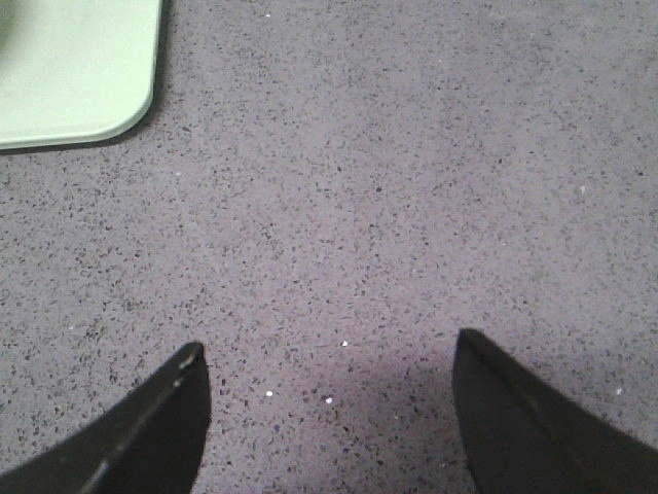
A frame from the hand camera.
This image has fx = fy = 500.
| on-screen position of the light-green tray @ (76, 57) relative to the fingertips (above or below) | above |
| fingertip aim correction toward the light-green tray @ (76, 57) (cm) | left 17, up 6 |
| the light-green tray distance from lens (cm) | 34 |
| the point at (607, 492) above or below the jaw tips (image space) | below |
